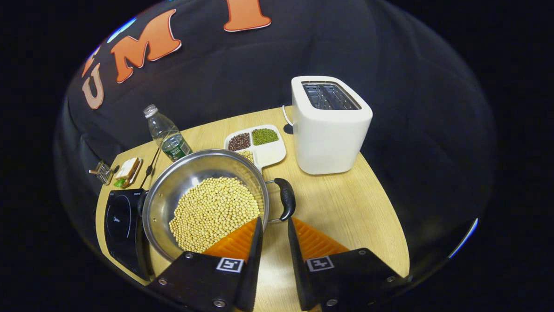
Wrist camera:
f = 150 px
Prompt: Range to the surface at x=342, y=173?
Response: 29.2cm

Prompt: Which of these is closer to the viewer: the surface at x=310, y=117 or the surface at x=204, y=130?
Response: the surface at x=310, y=117

Prompt: What is the true 3D distance from the surface at x=201, y=145 to the surface at x=204, y=130?
Response: 9.2cm

Prompt: How far does the surface at x=287, y=145 lie from the point of view of this shot?
Response: 37.2cm

Prompt: From where this photo was taken, how far away is the surface at x=272, y=65?
Response: 44.0cm

